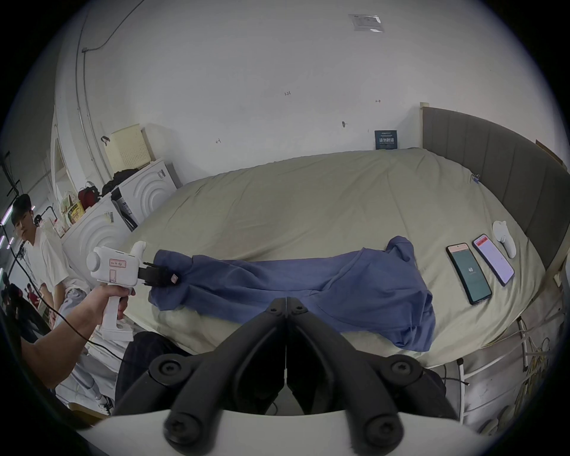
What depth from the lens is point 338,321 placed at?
0.799ft

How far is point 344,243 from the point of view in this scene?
0.395 metres

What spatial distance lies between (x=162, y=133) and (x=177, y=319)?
5.655ft

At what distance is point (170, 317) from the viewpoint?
0.337 m

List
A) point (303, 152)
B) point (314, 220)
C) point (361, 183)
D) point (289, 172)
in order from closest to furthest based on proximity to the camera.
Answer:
1. point (314, 220)
2. point (361, 183)
3. point (289, 172)
4. point (303, 152)

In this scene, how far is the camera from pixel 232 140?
1193mm

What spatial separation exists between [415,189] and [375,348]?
542mm

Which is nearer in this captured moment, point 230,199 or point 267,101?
point 230,199

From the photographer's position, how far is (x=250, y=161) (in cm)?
128.8

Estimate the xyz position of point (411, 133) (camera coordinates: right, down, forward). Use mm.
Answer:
(924, -693, 876)

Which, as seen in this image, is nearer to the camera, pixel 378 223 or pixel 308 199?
pixel 378 223

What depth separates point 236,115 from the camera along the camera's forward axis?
41.65 inches

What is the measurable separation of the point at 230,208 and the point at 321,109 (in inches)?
35.76

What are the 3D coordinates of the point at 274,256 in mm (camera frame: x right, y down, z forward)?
(-27, 71, 418)

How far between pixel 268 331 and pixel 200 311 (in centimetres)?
34.4

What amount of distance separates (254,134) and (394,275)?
1.266 metres

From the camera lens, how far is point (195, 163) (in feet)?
4.510

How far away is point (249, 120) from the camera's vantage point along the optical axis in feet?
3.532

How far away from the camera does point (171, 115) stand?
3.538ft

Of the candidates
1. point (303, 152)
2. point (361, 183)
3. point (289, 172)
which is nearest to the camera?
point (361, 183)

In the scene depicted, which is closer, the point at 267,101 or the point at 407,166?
the point at 407,166

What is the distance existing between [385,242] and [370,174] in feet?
1.306

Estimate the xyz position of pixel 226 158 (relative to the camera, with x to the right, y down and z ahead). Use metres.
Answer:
(-0.495, -0.596, 1.295)
